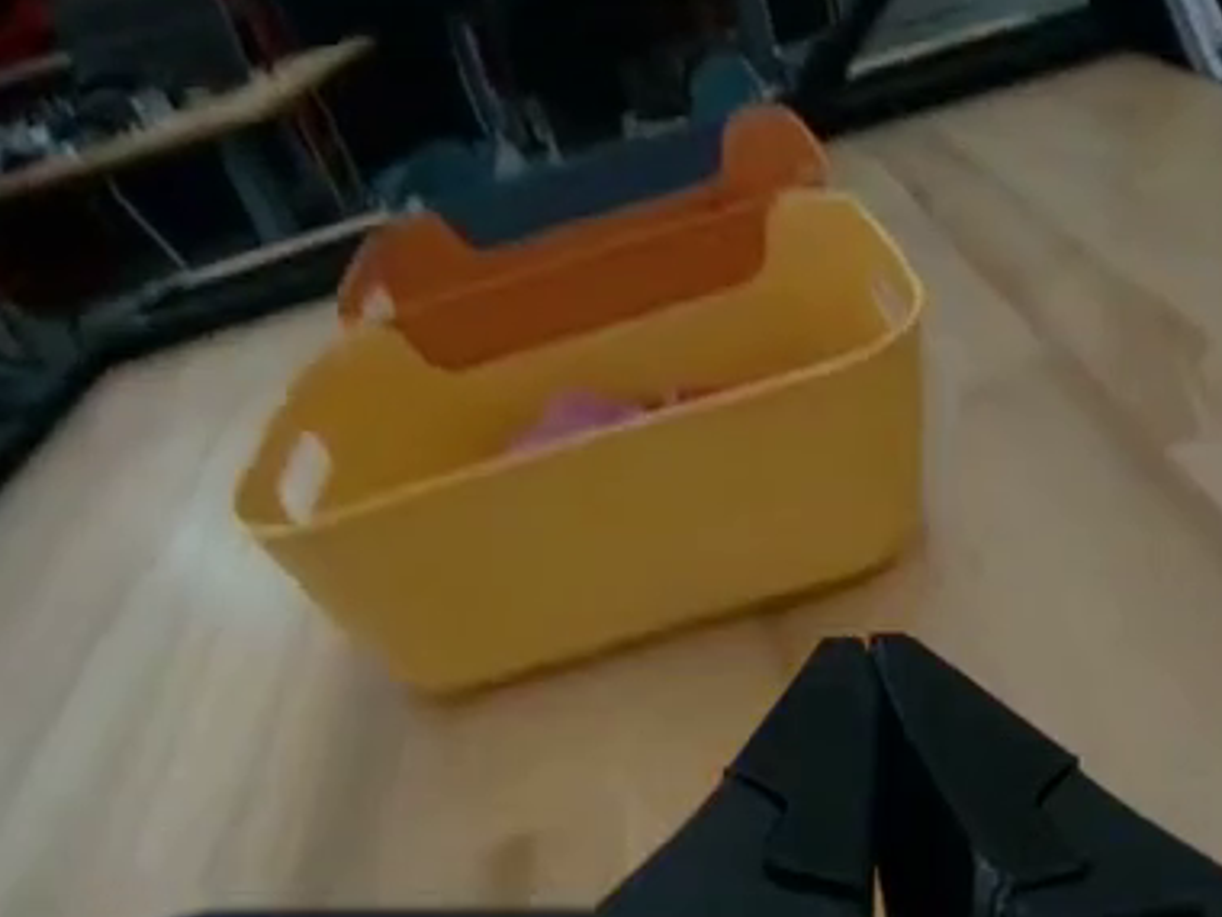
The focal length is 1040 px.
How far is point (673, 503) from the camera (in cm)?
28.3
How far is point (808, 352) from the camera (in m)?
0.403
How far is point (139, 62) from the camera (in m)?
2.698
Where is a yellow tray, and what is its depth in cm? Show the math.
Pixel: (496, 561)
Opposite edges: (276, 557), (916, 354)
Apparent size = sqrt((916 - 276)^2 + (557 - 354)^2) = 671 px
Physical size ≈ 17.9 cm
Distance from the camera = focal length * physical size / apparent size = 1040 * 17.9 / 671 = 27.7 cm
